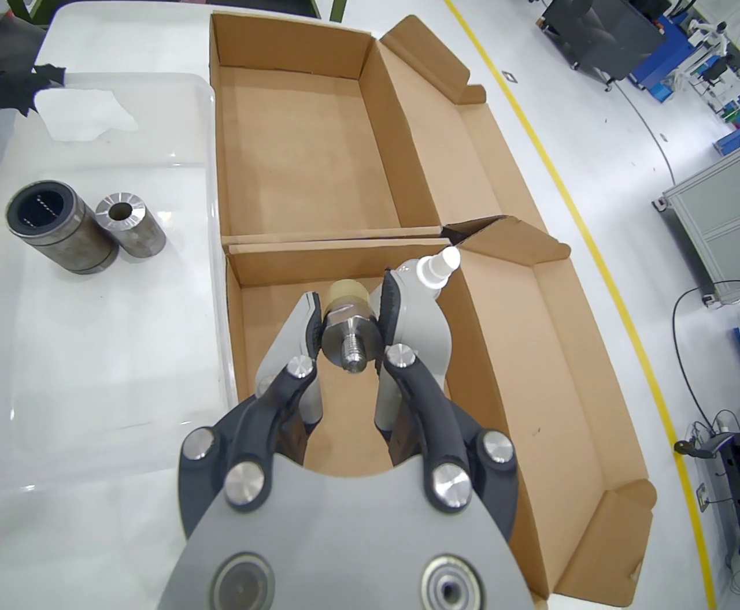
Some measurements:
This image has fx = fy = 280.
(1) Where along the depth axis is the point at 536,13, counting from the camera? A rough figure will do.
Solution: 2833 millimetres
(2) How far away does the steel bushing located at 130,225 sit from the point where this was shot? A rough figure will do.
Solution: 223 millimetres
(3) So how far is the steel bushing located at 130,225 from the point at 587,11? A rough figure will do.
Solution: 3983 millimetres
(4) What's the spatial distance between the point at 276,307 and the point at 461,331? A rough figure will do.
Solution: 193 millimetres
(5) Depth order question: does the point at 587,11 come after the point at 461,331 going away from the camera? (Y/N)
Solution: Y
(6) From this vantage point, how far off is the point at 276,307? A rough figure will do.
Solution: 283 millimetres
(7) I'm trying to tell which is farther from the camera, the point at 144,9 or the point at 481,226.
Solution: The point at 144,9
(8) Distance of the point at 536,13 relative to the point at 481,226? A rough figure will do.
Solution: 4472 millimetres
